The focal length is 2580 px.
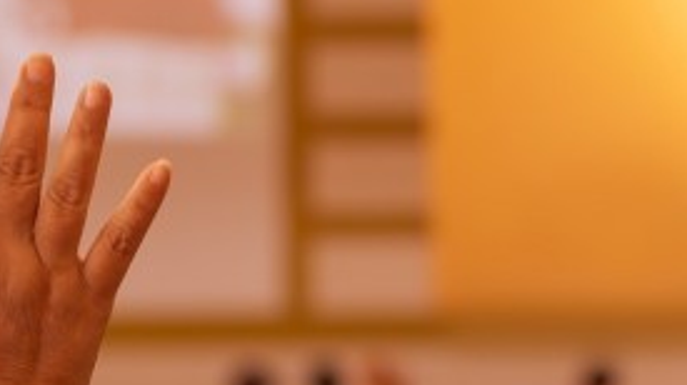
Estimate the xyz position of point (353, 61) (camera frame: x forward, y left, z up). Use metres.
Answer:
(11.99, -0.05, 0.61)

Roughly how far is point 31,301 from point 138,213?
0.24ft

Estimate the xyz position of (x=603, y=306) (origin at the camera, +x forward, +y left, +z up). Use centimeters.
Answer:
(1194, -120, -53)

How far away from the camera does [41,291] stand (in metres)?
1.39

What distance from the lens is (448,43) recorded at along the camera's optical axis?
12.2 m

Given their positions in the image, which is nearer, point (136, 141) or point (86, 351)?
point (86, 351)

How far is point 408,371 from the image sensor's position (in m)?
11.7

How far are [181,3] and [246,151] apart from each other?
2.41 ft

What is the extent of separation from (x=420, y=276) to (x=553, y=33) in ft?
4.30

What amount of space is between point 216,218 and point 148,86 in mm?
706

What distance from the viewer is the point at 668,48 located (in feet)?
39.4

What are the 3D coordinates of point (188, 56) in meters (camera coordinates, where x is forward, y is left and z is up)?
(11.37, 0.68, 0.60)

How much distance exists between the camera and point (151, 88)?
11383mm

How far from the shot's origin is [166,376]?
1165 cm

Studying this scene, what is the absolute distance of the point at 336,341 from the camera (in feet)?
38.5

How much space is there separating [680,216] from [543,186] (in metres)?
0.66

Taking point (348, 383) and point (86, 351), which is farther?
point (348, 383)

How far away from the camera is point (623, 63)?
12.0m

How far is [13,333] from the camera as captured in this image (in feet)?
4.54

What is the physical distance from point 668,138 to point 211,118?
7.13 feet
